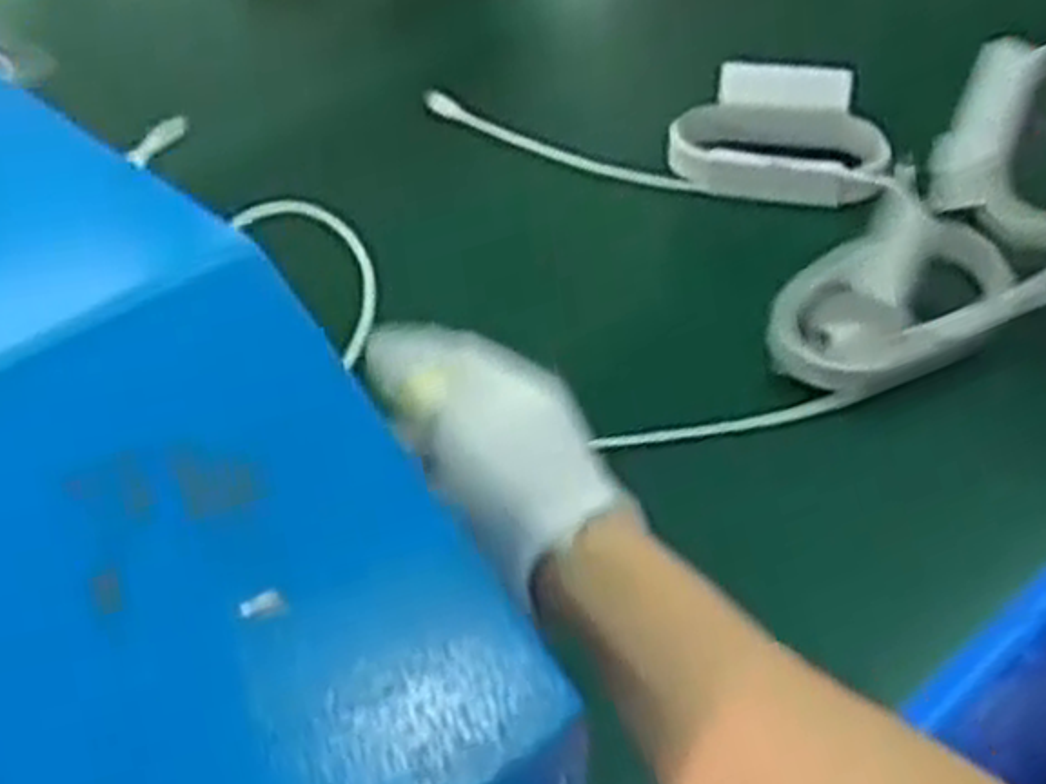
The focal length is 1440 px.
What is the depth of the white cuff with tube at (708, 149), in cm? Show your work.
Endpoints: (426, 110), (884, 131)
Actual size ~ 29.1 cm
Size in pixels = sqrt((884 - 426)**2 + (131 - 110)**2) = 458 px
Depth = focal length * actual size / size in pixels = 1440 * 29.1 / 458 = 91.5 cm
